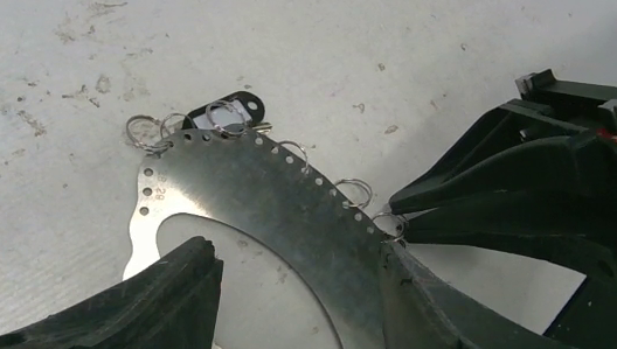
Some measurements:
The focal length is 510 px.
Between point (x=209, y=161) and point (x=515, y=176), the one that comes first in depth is point (x=515, y=176).
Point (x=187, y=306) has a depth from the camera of 11.4 centimeters.
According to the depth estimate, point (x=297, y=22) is 31.8 centimeters from the camera.
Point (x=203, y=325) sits 13.0 centimeters from the camera.
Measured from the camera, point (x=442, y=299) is 9.4 centimeters away.
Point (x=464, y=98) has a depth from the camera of 34.9 centimeters.
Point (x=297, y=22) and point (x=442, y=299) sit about 25.5 centimeters from each other.
